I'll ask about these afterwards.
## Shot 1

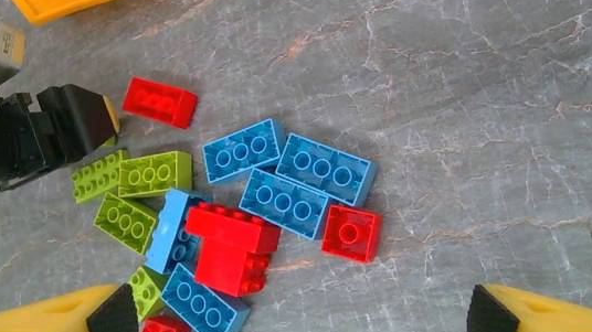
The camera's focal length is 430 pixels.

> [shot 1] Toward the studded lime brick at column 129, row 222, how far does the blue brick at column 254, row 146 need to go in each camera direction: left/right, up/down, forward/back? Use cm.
Left 11.3cm, down 6.6cm, forward 4.5cm.
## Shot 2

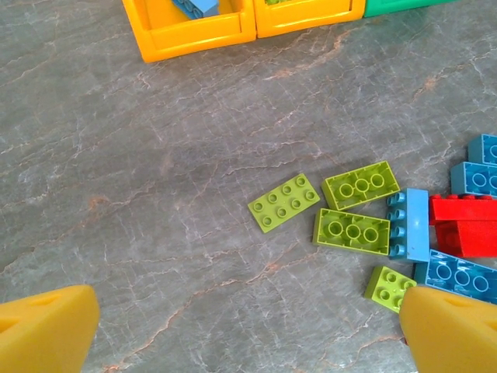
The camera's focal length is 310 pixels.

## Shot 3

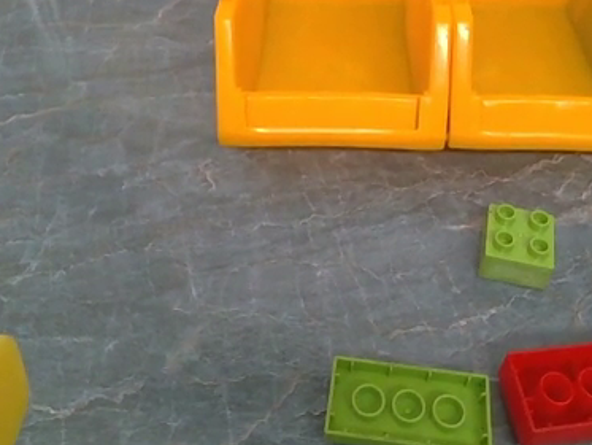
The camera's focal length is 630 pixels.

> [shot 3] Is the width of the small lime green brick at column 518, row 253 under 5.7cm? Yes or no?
Yes.
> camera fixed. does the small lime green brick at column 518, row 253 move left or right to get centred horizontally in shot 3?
Left.
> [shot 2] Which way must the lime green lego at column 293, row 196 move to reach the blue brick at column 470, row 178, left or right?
Right.
